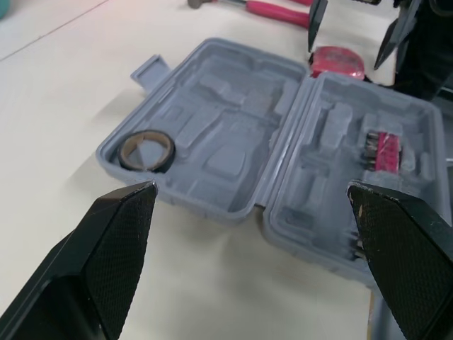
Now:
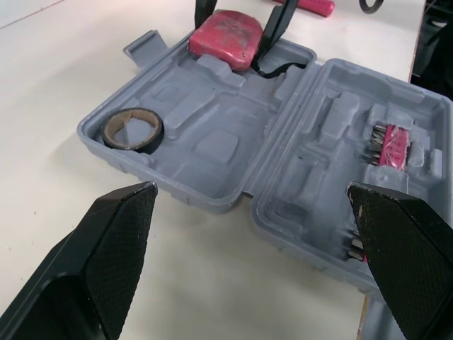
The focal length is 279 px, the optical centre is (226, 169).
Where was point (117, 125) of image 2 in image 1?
[130, 147]
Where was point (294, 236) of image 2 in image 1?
[305, 241]
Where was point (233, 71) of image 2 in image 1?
[233, 88]
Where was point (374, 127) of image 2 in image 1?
[367, 135]
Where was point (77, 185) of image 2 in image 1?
hidden
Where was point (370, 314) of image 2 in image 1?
[378, 307]
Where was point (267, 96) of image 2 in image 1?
[267, 111]
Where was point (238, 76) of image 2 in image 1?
[238, 94]
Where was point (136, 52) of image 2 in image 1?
[142, 76]
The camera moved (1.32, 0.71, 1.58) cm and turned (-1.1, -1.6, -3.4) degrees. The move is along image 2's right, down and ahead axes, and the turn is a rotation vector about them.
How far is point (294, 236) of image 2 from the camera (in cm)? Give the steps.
In image 1: (305, 241)
Lens distortion: small
With the camera's turn undone = (305, 241) rotated by (1.1, 1.6, 3.4) degrees = (309, 241)
Shift in x = 309 - 294 = 15 px
Pixels from centre = 309 - 226 = 83 px
Depth = (focal length × move right - pixels from centre × move ahead) / shift = (279 × 1.32 - 83 × 1.58) / 15 = (368.28 - 131.14) / 15 = 237.14 / 15 = 15.8 cm
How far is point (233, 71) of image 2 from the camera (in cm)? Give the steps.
In image 1: (233, 88)
Lens distortion: small
With the camera's turn undone = (233, 88) rotated by (1.1, 1.6, 3.4) degrees = (246, 83)
Shift in x = 246 - 233 = 13 px
Pixels from centre = 246 - 226 = 20 px
Depth = (focal length × move right - pixels from centre × move ahead) / shift = (279 × 1.32 - 20 × 1.58) / 13 = (368.28 - 31.6) / 13 = 336.68 / 13 = 25.9 cm
